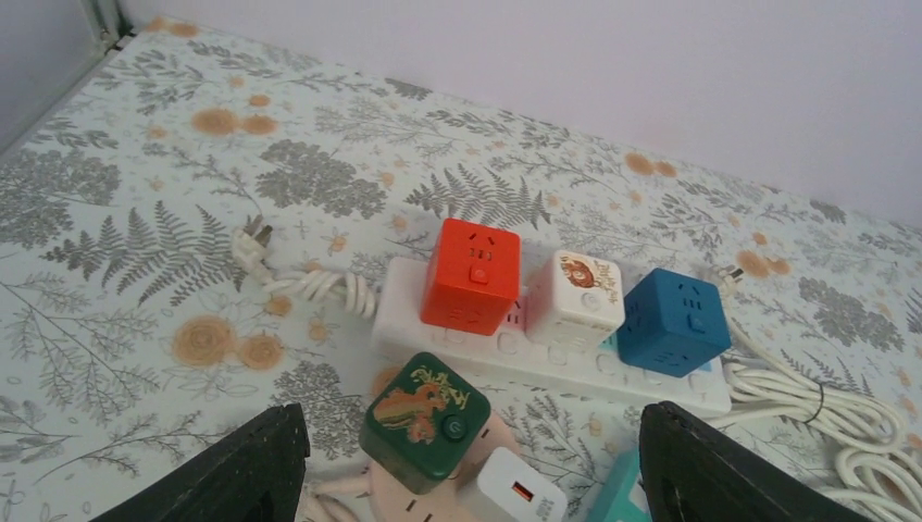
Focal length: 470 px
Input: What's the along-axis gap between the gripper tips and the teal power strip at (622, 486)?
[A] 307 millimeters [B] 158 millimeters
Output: B
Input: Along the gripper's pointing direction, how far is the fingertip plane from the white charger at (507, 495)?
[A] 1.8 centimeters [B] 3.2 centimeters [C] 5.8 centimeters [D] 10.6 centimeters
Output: D
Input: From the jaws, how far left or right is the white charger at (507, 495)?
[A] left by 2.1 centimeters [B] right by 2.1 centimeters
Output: B
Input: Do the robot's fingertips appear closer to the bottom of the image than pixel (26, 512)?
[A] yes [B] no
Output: B
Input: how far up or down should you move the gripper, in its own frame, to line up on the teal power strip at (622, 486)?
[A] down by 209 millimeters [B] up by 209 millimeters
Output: A
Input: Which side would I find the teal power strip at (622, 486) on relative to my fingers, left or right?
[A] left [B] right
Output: B
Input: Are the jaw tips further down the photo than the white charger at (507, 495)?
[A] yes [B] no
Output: B
